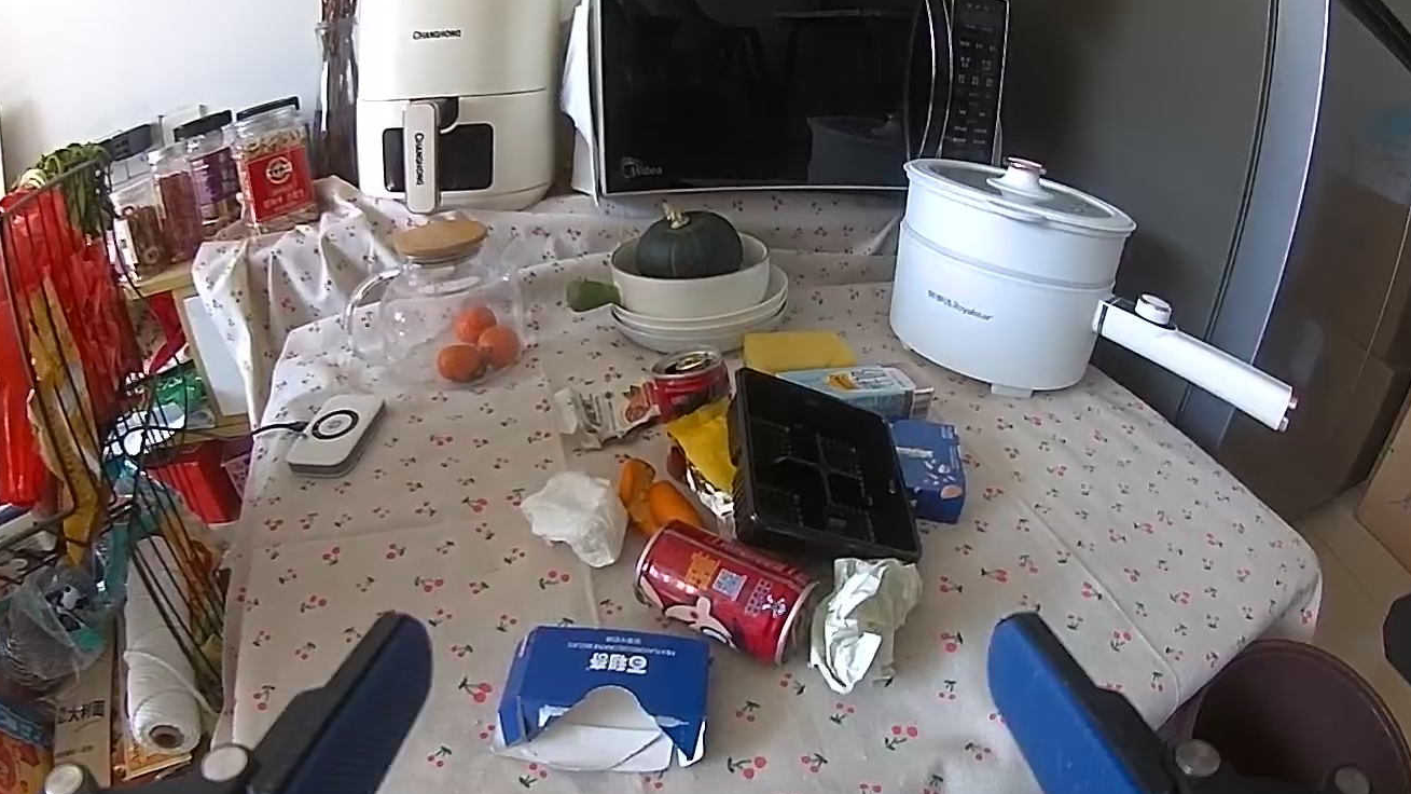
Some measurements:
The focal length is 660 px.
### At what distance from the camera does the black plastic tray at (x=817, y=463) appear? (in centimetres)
38.6 cm

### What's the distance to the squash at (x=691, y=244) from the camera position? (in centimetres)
58.2 cm

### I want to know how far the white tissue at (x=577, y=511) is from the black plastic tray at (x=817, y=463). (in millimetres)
143 mm

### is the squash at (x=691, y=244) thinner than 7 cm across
nope

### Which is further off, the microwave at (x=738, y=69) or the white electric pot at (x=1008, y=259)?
the microwave

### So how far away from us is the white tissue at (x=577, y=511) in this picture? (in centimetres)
37.7 cm

